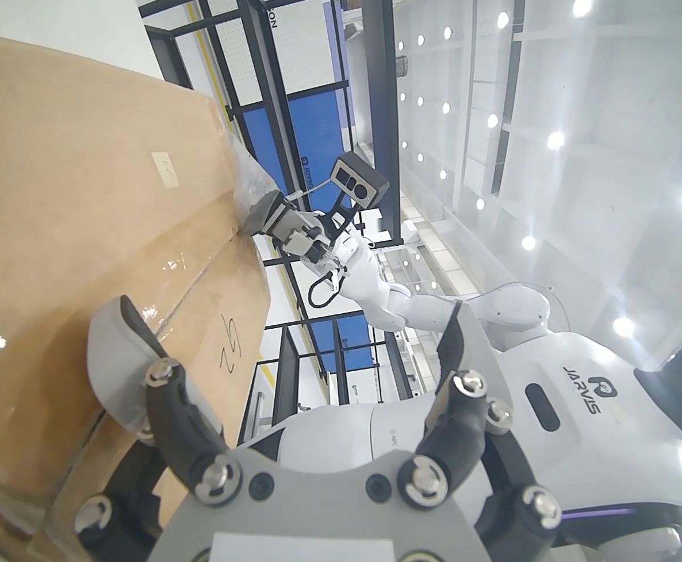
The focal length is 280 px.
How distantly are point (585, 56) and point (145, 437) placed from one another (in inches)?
208.82

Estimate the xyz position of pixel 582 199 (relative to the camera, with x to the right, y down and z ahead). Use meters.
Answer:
(3.166, -1.077, 3.679)

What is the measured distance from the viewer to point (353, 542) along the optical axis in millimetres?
45

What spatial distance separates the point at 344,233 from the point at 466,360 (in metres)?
0.368

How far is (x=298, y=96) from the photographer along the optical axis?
102.67 inches

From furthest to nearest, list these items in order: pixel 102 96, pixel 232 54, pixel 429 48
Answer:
1. pixel 429 48
2. pixel 232 54
3. pixel 102 96

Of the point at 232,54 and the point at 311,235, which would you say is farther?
the point at 232,54

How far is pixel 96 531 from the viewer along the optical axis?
0.051 meters

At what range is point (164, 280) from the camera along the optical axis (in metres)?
0.137

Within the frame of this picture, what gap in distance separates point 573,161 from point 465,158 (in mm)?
1802

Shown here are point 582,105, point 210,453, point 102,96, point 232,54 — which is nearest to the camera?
point 210,453

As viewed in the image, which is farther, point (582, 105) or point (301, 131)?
point (582, 105)

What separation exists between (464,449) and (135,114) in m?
0.201

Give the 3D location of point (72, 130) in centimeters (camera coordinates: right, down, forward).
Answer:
(-10.2, -5.8, 9.4)

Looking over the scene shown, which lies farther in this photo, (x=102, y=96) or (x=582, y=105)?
(x=582, y=105)

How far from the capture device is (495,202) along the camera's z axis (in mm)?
4911

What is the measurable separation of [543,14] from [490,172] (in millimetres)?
2144

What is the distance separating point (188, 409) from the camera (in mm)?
66

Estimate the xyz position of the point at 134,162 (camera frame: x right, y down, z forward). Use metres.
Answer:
(-0.104, -0.060, 0.130)

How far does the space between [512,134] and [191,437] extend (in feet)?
18.460

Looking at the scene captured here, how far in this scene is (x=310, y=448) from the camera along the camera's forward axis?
494 mm

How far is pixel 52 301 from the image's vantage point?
7.6 cm

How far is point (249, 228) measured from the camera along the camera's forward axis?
0.311m
